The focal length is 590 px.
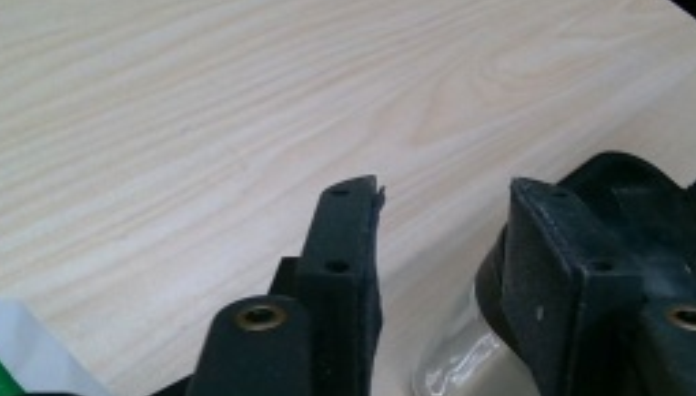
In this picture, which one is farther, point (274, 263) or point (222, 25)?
point (222, 25)

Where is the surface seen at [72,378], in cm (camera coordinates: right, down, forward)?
(-5.6, 3.7, 12.4)

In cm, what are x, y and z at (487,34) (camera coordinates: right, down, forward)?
(8.4, -9.8, 35.2)

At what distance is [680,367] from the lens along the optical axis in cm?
6.1

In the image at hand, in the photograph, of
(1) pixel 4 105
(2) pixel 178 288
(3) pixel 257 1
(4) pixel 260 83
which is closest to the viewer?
(2) pixel 178 288

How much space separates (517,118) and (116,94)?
19.3 centimetres

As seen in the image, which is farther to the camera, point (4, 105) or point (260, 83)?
point (260, 83)

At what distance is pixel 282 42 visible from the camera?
0.305 meters

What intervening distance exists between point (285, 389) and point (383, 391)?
147 mm

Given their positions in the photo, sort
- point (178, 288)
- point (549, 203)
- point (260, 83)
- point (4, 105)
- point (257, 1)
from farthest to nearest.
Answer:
point (257, 1), point (260, 83), point (4, 105), point (178, 288), point (549, 203)

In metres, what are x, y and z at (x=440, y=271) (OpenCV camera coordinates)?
(0.038, 0.030, 0.237)

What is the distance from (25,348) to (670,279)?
0.148 meters

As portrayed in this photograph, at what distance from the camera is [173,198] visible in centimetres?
23.3

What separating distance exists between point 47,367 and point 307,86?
19.0 cm

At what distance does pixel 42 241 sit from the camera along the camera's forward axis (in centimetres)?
21.1

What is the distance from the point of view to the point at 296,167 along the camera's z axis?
0.255 metres

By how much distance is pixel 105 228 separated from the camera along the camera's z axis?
21.9 cm

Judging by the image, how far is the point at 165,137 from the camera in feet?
0.821

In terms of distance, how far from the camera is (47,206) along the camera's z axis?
0.219 metres

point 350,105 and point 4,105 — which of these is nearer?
point 4,105

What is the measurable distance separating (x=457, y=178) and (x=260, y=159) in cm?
8.9

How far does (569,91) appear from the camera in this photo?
0.335 meters

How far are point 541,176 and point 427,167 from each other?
61mm
